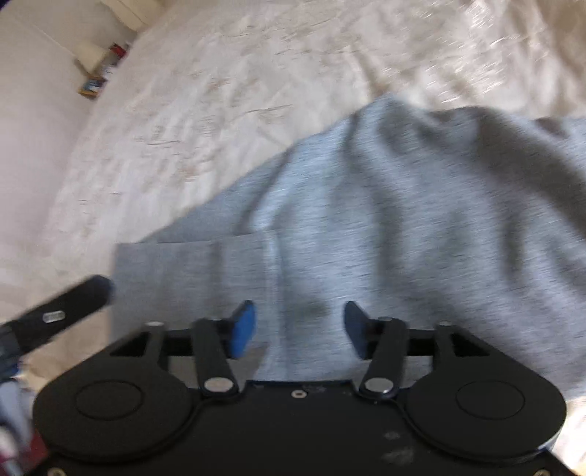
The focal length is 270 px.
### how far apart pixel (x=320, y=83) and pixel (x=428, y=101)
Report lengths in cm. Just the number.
12

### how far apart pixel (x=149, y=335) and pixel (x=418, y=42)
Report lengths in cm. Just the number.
38

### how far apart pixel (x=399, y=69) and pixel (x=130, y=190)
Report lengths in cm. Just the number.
44

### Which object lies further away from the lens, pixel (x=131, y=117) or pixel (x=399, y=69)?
pixel (x=131, y=117)

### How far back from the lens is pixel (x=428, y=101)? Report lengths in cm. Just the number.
23

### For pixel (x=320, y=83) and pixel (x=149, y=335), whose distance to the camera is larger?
pixel (x=320, y=83)

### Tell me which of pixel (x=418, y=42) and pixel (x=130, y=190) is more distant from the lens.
pixel (x=130, y=190)

